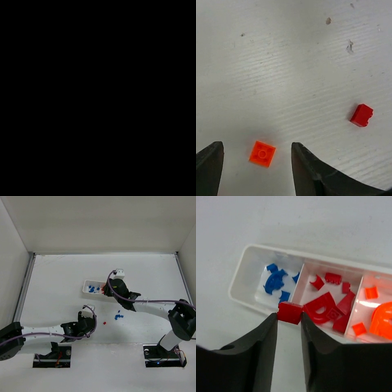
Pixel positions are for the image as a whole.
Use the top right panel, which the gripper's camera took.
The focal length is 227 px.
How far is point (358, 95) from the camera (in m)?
0.181
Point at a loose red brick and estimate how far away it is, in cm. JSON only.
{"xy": [362, 114], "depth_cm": 17.4}
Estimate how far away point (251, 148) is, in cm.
17.3
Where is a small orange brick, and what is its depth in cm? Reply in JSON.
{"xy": [262, 153], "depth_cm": 17.2}
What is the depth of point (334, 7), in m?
0.183
